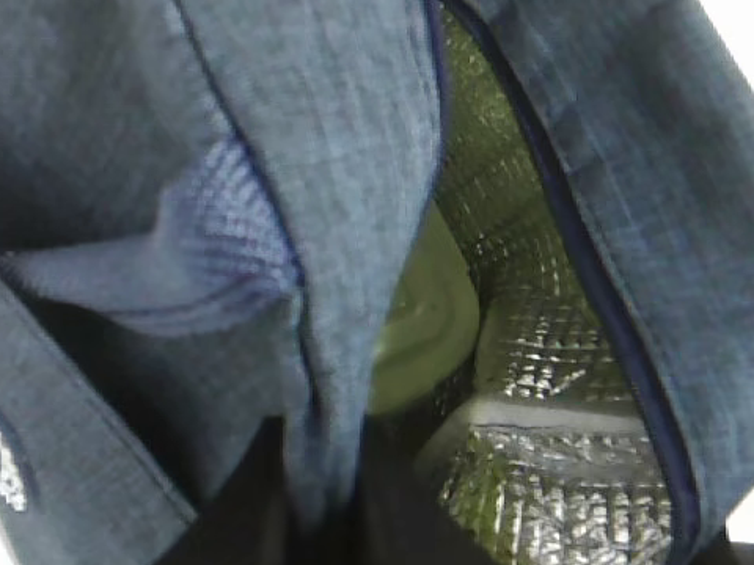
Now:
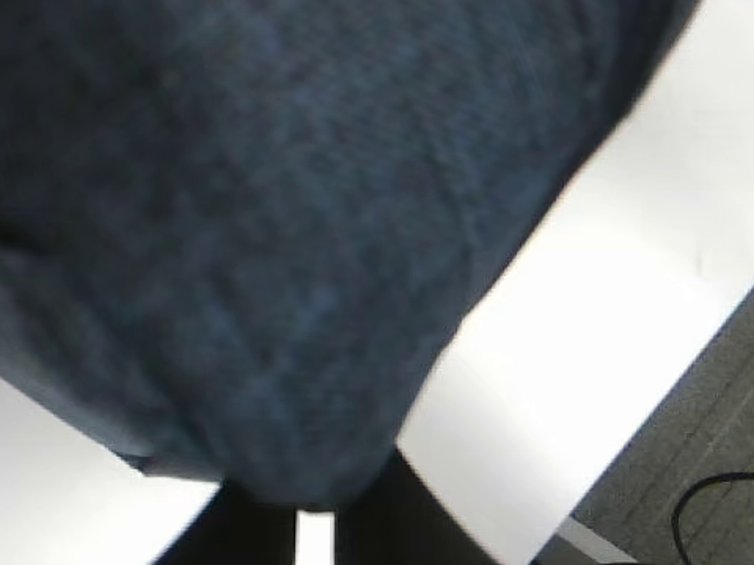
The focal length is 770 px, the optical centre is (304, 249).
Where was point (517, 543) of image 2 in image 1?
out of view
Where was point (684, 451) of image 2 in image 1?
out of view
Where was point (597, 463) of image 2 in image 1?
out of view
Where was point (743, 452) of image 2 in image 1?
out of view
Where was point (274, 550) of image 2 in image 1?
on the gripper
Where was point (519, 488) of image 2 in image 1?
out of view
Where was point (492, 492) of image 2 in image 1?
out of view
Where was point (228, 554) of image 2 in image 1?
on the gripper
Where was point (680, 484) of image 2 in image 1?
out of view
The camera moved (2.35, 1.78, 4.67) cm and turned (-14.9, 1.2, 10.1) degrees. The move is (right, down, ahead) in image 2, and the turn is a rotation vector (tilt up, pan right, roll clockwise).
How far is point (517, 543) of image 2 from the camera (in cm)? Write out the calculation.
Match in image 1: out of view, so can't triangulate
Depth by eye ≈ 28.0 cm
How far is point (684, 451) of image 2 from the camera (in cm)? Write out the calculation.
Match in image 1: out of view, so can't triangulate
Depth by eye ≈ 97.6 cm
